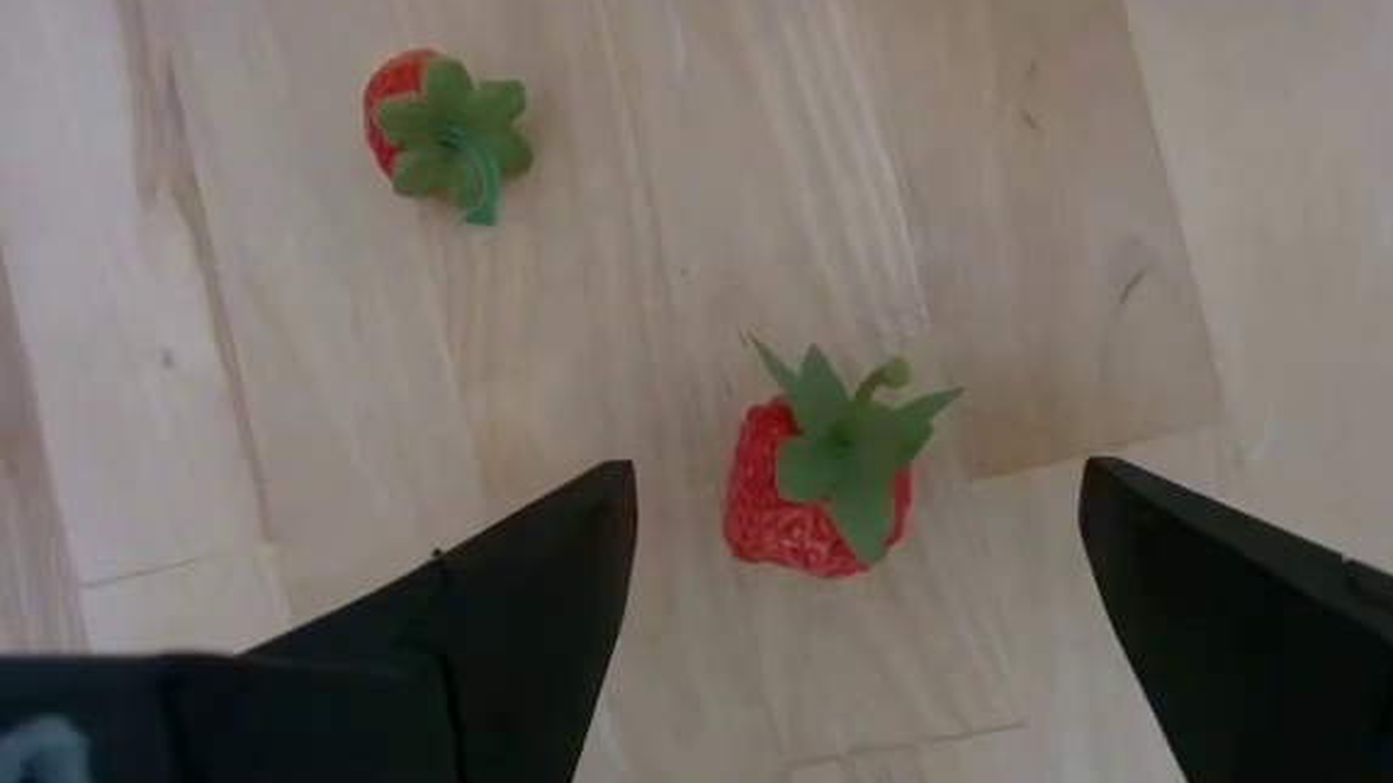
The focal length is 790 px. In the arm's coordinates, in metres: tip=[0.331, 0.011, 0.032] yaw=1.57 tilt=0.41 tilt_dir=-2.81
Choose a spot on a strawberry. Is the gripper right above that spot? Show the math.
Strawberry: at (803, 531)
Where the gripper would land: (866, 460)
Gap right in the image ≈ -0.010 m
Gap up in the image ≈ -0.009 m
Image right, in the arm's axes = (cos(yaw), sin(yaw)) = (cos(1.57), sin(1.57)) = (0.001, 1.000)
Image up, in the arm's axes = (-sin(yaw), cos(yaw)) = (-1.000, 0.001)
Move = gap right × image right + gap up × image up = -0.010 × (0.001, 1.000) + (-0.009) × (-1.000, 0.001) = (0.009, -0.010) m
Goal = tip + move = (0.331, 0.011) + (0.009, -0.010) = (0.340, 0.001) m
Distance to move = √(0.009² + (-0.010)²) = 0.013 m
Lined up (within 0.02 m)? 0.013 < 0.02, so yes
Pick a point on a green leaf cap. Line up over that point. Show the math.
Green leaf cap: at (446, 125)
Where the gripper would land: (866, 460)
Gap right in the image ≈ -0.076 m
Gap up in the image ≈ 0.061 m
Image right, in the arm's axes = (cos(yaw), sin(yaw)) = (cos(1.57), sin(1.57)) = (0.001, 1.000)
Image up, in the arm's axes = (-sin(yaw), cos(yaw)) = (-1.000, 0.001)
Move = gap right × image right + gap up × image up = -0.076 × (0.001, 1.000) + 0.061 × (-1.000, 0.001) = (-0.061, -0.076) m
Goal = tip + move = (0.331, 0.011) + (-0.061, -0.076) = (0.270, -0.065) m
Distance to move = √((-0.061)² + (-0.076)²) = 0.097 m
Lined up to begin with (within 0.02 m)? 0.097 ≥ 0.02, so no
